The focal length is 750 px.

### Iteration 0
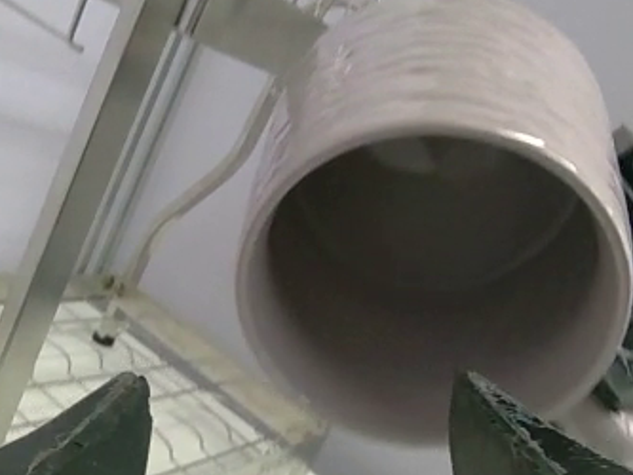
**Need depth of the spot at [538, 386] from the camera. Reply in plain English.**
The spot at [538, 386] appears at a camera distance of 17.6 centimetres.

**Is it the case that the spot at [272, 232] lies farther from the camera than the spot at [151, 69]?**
No

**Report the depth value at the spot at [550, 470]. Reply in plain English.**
Relative to the camera, the spot at [550, 470] sits at a depth of 9.2 centimetres.

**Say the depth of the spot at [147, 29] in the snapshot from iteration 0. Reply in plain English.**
Relative to the camera, the spot at [147, 29] in the snapshot from iteration 0 sits at a depth of 27.7 centimetres.


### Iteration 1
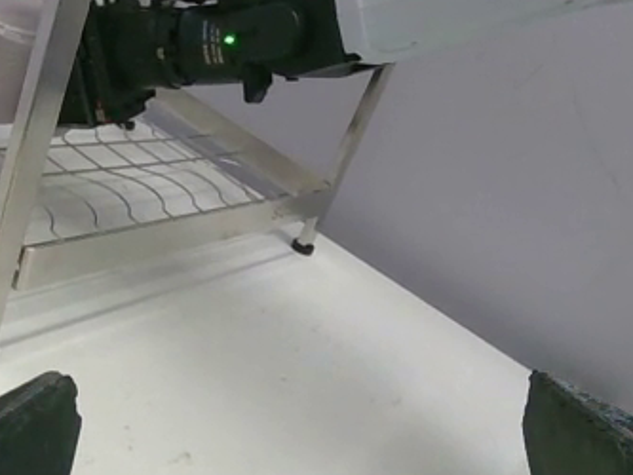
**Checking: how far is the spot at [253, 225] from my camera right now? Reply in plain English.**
The distance between the lens and the spot at [253, 225] is 63.3 centimetres.


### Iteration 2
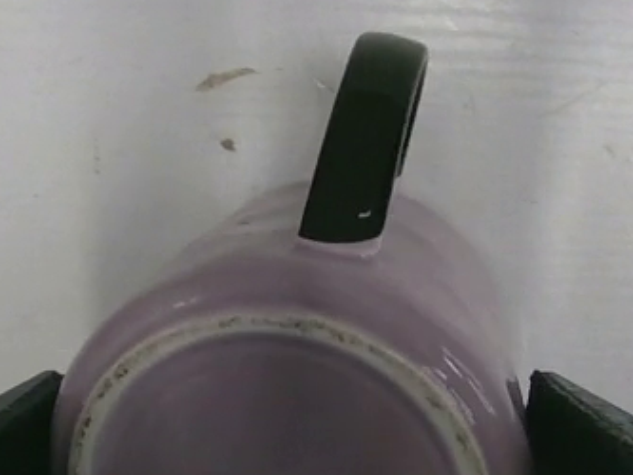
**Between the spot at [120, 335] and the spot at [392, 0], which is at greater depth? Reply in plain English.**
In this photo, of the spot at [120, 335] and the spot at [392, 0], the more distant one is the spot at [392, 0].

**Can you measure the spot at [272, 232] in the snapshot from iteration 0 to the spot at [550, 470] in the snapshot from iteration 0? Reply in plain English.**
The actual distance between the spot at [272, 232] in the snapshot from iteration 0 and the spot at [550, 470] in the snapshot from iteration 0 is close to 10.6 centimetres.


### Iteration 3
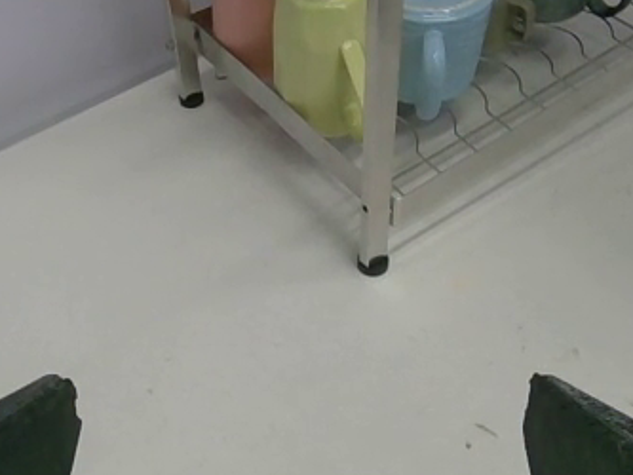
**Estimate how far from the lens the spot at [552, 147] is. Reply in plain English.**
The photo places the spot at [552, 147] at a depth of 64.6 centimetres.

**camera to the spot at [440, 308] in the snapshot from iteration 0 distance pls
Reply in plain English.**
The spot at [440, 308] in the snapshot from iteration 0 has a depth from the camera of 21.2 centimetres.

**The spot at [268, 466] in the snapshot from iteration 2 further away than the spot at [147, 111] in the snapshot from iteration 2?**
No

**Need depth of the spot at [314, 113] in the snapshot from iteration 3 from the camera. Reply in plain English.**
Relative to the camera, the spot at [314, 113] in the snapshot from iteration 3 sits at a depth of 57.9 centimetres.

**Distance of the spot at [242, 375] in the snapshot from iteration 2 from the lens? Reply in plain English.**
In camera coordinates, the spot at [242, 375] in the snapshot from iteration 2 has a depth of 10.8 centimetres.

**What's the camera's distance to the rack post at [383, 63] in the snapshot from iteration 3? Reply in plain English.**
As far as I can tell, the rack post at [383, 63] in the snapshot from iteration 3 is 43.5 centimetres from the camera.

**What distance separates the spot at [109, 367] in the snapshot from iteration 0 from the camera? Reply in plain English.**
The camera sees the spot at [109, 367] in the snapshot from iteration 0 at a depth of 73.3 centimetres.

